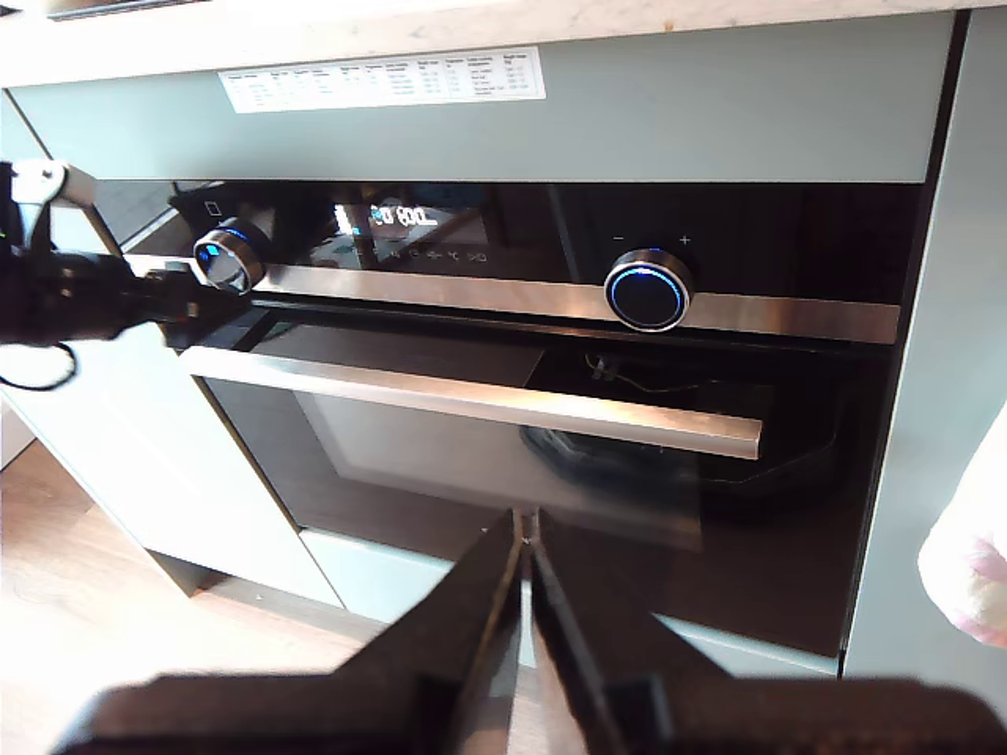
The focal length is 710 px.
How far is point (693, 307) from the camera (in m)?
0.455
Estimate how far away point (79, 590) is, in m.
1.432
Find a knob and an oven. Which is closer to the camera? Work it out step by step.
Knob: pixel (649, 283), depth ≈ 43.8 cm
Oven: pixel (655, 362), depth ≈ 49.9 cm
Compare the depths: 43.8 < 49.9
Closer: knob
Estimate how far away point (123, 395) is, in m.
0.824
